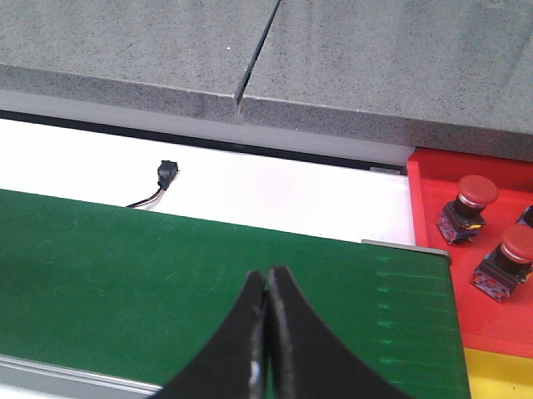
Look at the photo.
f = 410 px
### Wrist camera view: which way, up or down, to aim the gripper at the red tray at [493, 326]?
down

### How far does the TCP still need to travel forward to reach the level of the red tray at [493, 326]?
approx. 8.8 in

### Align with the red tray at [493, 326]: left or right?
right

### Relative to the gripper, how far over to the left or right is the red button at [476, 189]?
right 8.1 in

